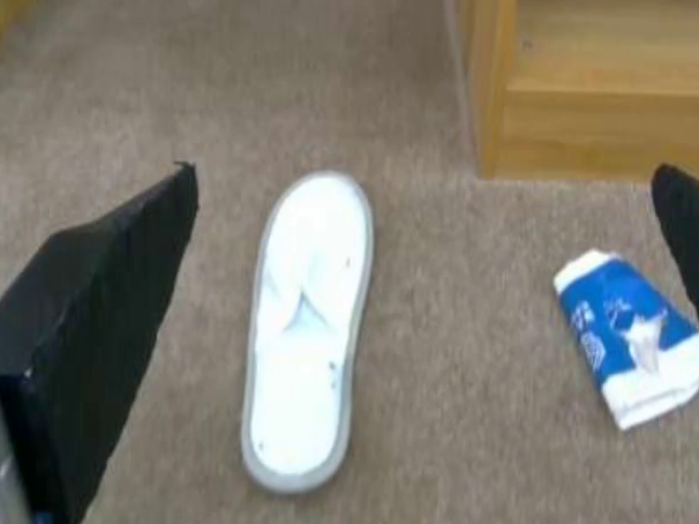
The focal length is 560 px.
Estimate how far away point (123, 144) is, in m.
0.664
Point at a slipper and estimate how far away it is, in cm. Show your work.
Pixel: (308, 328)
Edges: (249, 324), (357, 339)
Size in pixels = sqrt((357 - 249)^2 + (339 - 324)^2) = 109 px
True size ≈ 9.2 cm
Depth = focal length * true size / size in pixels = 560 * 9.2 / 109 = 47.3 cm
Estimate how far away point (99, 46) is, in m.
0.780
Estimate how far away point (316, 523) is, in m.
0.394
